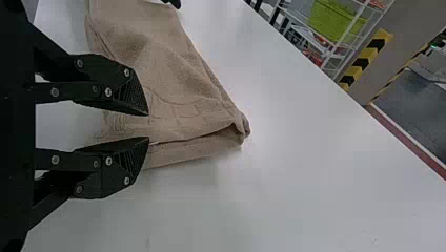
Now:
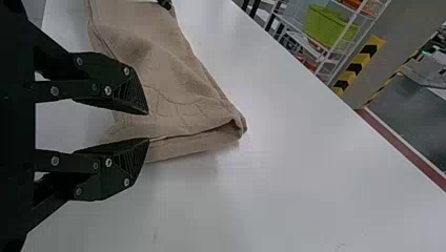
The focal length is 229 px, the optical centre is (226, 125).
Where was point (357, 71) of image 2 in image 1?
[363, 66]
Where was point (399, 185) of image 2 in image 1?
[410, 185]
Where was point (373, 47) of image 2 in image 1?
[381, 42]
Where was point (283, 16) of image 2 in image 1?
[288, 10]
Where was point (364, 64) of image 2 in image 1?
[371, 59]
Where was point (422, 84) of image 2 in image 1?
[431, 80]
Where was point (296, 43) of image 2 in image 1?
[301, 38]
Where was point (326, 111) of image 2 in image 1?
[333, 107]
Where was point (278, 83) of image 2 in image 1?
[282, 78]
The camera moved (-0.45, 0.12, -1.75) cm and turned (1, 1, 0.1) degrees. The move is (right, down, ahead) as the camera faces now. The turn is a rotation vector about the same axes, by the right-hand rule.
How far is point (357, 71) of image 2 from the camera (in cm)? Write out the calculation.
Same point in image 1: (363, 66)
Lens distortion: small
Corrected for the turn = (363, 66) rotated by (-1, -1, -0.1) degrees = (357, 71)
Parallax in x = 357 - 357 = 0 px, too small to triangulate
Depth by eye ≈ 216.5 cm
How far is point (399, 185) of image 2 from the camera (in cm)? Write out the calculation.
Same point in image 1: (410, 185)
Lens distortion: small
Corrected for the turn = (410, 185) rotated by (-1, -1, -0.1) degrees = (404, 188)
Parallax in x = 404 - 399 = 5 px, too small to triangulate
Depth by eye ≈ 37.6 cm
